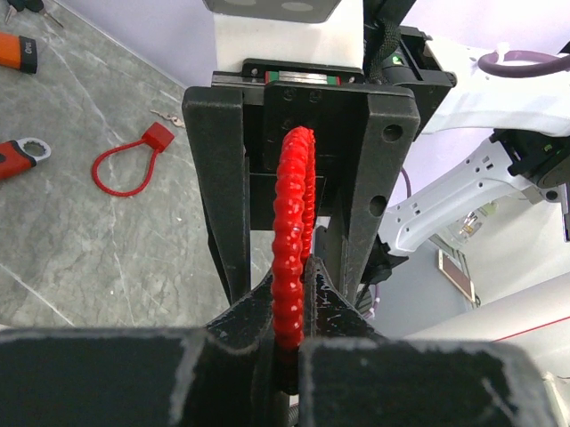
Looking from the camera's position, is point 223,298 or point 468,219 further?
point 468,219

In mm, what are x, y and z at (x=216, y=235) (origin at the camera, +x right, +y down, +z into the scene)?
(-27, 9, 161)

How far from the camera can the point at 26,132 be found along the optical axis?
0.454 meters

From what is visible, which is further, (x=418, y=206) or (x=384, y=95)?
(x=418, y=206)

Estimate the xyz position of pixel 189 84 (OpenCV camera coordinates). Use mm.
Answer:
(-173, -236, 723)

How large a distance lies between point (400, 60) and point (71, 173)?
1.265ft

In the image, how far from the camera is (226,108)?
13.8 centimetres

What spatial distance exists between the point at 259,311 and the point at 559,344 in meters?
2.124

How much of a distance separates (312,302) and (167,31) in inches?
26.93

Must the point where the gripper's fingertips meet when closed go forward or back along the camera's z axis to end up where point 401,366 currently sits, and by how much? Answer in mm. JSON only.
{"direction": "back", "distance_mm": 117}

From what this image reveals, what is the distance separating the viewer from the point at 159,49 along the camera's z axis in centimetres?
68.5

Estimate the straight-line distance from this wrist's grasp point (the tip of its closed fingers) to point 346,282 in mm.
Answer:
31

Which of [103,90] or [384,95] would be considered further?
[103,90]

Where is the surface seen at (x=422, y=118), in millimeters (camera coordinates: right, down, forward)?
(97, -67, 263)

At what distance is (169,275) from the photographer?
46.8cm

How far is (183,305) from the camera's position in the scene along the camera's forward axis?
458 mm

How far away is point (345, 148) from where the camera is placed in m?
0.168

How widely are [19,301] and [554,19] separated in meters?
0.815

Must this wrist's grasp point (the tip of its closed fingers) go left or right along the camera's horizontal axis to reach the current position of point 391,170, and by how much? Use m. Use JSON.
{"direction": "right", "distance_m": 0.037}

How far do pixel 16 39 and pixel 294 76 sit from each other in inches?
19.22

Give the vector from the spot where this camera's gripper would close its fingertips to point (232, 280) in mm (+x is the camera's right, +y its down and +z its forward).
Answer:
(-29, 10, 16)

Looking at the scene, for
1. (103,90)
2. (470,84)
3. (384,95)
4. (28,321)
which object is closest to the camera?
(384,95)

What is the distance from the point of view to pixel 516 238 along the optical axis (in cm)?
114.9

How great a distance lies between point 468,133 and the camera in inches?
29.51

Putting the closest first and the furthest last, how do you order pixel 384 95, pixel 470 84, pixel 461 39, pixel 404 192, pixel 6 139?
pixel 384 95, pixel 470 84, pixel 6 139, pixel 461 39, pixel 404 192

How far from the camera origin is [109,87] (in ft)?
1.858
